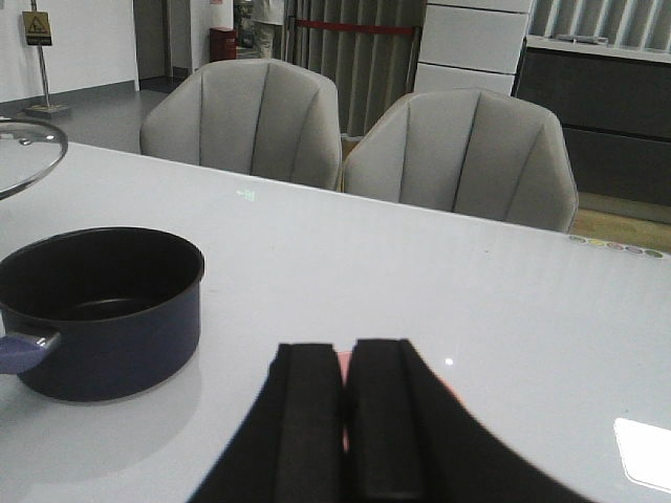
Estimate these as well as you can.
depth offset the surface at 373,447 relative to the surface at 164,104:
-108.2 centimeters
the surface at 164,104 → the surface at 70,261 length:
74.7 centimeters
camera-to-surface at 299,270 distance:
66.0 centimeters
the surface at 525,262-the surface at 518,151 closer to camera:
the surface at 525,262
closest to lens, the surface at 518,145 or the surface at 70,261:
the surface at 70,261
